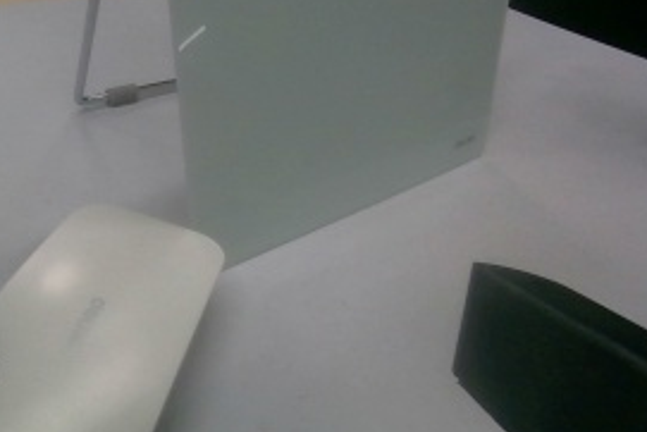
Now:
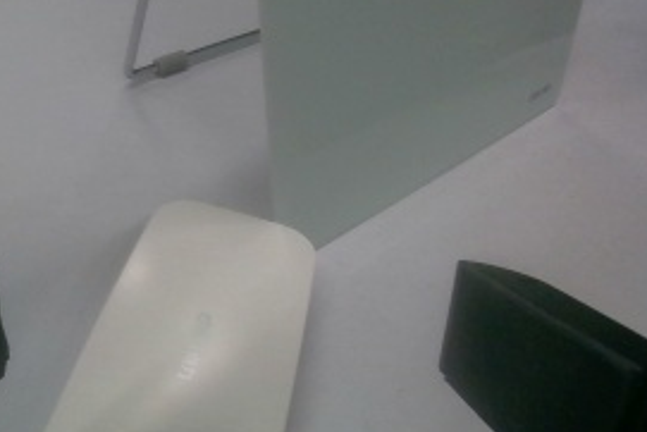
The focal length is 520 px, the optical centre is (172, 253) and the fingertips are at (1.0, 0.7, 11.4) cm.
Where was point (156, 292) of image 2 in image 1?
[55, 280]
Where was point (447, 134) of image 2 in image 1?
[371, 169]
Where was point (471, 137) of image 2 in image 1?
[396, 175]
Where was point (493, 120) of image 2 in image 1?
[418, 162]
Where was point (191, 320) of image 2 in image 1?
[85, 306]
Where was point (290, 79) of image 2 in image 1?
[205, 92]
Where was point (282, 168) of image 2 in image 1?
[196, 176]
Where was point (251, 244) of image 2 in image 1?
[160, 245]
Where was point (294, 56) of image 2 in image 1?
[210, 69]
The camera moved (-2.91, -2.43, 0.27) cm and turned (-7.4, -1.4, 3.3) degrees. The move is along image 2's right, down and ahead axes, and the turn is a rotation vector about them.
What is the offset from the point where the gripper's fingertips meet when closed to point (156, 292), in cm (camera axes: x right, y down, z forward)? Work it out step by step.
Same point in image 1: (55, 280)
Lens distortion: small
With the camera's turn undone = (55, 280) rotated by (7.4, 1.4, -3.3) degrees = (68, 219)
Disparity in x = 68 - 156 = -88 px
Pixels from centre = 68 - 172 = -104 px
Depth = (focal length × move right - pixels from centre × move ahead) / disparity = (520 × (-2.91) - (-104) × 0.27) / (-88) = (-1513.2 - (-28.08)) / (-88) = -1485.12 / (-88) = 16.9 cm
Right of the camera = (x - centre x) × depth / focal length = (156 - 172) × 16.9 / 520 = -0.5 cm
Down from the camera = (y - centre y) × depth / focal length = (292 - 253) × 16.9 / 520 = 1.3 cm
From the fingertips = (right, down, depth) - fingertips = (-0.5, 1.3, 16.9) - (1.0, 0.7, 11.4) = (-1.5, 0.6, 5.5) cm
Between the fingers? no
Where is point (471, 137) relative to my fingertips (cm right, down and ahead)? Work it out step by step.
Same point in image 1: (396, 175)
Lens distortion: small
With the camera's turn undone = (396, 175) rotated by (7.4, 1.4, -3.3) degrees = (411, 89)
Disparity in x = 411 - 471 = -60 px
Pixels from centre = 411 - 172 = 239 px
Depth = (focal length × move right - pixels from centre × move ahead) / disparity = (520 × (-2.91) - 239 × 0.27) / (-60) = (-1513.2 - 64.53) / (-60) = -1577.73 / (-60) = 26.3 cm
Right of the camera = (x - centre x) × depth / focal length = (471 - 172) × 26.3 / 520 = 15.1 cm
Down from the camera = (y - centre y) × depth / focal length = (137 - 253) × 26.3 / 520 = -5.9 cm
From the fingertips = (right, down, depth) - fingertips = (15.1, -5.9, 26.3) - (1.0, 0.7, 11.4) = (14.1, -6.6, 14.9) cm
Between the fingers? no
